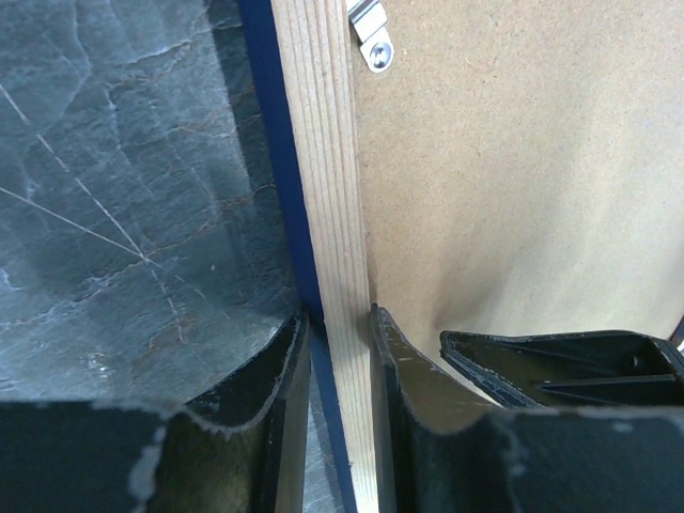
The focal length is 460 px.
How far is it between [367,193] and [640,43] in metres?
0.11

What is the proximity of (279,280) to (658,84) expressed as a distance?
0.16 metres

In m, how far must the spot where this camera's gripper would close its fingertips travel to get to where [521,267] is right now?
0.09

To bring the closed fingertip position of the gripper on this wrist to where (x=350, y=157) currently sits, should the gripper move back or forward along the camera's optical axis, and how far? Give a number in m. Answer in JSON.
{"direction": "back", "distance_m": 0.040}

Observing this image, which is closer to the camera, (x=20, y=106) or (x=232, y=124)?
(x=20, y=106)

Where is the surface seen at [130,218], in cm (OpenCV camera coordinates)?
(-4.8, -0.9, 10.6)

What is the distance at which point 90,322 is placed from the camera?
0.12 meters

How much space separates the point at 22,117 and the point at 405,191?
0.301 ft

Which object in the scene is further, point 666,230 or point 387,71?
point 666,230

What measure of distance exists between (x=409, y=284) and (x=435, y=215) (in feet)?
0.09

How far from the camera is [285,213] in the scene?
0.12 meters

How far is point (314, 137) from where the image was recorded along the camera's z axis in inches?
3.99

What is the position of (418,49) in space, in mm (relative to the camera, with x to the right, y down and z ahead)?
(18, -50, 111)

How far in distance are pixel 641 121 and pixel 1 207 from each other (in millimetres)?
210

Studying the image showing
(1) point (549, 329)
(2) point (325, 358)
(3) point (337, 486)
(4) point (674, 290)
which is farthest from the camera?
(4) point (674, 290)

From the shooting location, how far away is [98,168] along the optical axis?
0.318 feet

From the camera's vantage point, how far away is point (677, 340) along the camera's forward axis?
0.39 meters

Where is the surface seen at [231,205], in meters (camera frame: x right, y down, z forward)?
(-0.028, -0.013, 0.118)

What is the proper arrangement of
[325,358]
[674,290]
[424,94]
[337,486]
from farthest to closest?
1. [674,290]
2. [424,94]
3. [325,358]
4. [337,486]

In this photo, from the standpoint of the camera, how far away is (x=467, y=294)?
0.18 m

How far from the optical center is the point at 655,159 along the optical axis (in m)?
0.20

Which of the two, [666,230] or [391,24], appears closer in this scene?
[391,24]

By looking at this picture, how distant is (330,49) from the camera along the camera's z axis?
0.09 m

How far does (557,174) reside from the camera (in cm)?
17.0

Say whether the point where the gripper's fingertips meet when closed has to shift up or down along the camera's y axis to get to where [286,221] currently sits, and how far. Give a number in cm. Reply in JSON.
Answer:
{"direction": "up", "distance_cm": 2.8}

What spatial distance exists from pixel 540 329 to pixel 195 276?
0.19m

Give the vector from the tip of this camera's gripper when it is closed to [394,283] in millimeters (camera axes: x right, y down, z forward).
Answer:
(18, -10, 5)
